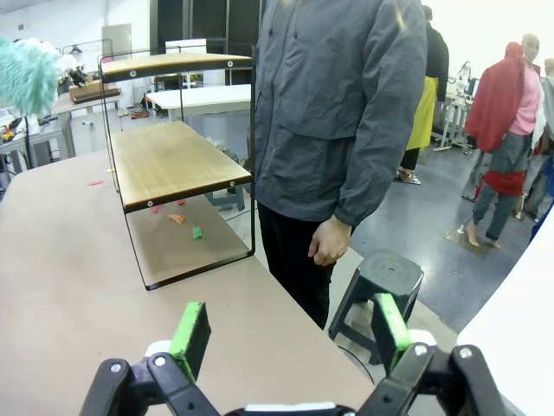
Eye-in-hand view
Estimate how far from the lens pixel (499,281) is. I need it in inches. 68.5 inches
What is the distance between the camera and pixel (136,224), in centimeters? 64.1 centimeters
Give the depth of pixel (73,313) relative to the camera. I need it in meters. 0.418 meters
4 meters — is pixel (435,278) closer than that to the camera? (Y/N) Y
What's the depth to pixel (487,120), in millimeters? 1676 millimeters
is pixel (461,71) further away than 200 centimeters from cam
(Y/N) Y
